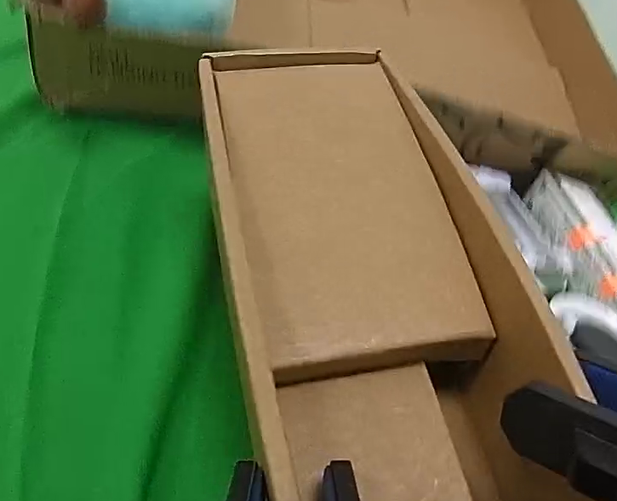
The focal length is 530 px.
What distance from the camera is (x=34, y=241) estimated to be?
0.207m

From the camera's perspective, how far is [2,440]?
5.78 inches

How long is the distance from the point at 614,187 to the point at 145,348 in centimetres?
34.3

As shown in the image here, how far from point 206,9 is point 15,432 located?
20.7 cm

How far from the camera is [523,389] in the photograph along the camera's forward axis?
0.387 ft

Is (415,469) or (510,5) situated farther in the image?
(510,5)

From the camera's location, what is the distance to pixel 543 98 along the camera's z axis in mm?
426

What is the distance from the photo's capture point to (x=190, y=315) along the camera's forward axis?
0.201 meters

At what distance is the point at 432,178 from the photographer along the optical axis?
18.6 cm

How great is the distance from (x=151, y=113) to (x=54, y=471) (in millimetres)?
203

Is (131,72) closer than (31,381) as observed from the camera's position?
No

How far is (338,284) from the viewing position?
0.503 feet

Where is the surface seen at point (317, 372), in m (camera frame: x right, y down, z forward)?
(0.002, 0.033, 0.139)

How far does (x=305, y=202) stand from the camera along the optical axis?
0.559 feet

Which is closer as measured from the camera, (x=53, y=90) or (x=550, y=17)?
(x=53, y=90)

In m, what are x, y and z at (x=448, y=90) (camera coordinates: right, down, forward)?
(0.107, -0.125, 0.382)

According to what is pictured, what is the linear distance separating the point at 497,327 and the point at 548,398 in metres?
0.040

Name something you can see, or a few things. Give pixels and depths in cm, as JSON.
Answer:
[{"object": "smaller flat carton", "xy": [341, 209], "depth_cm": 17.1}]
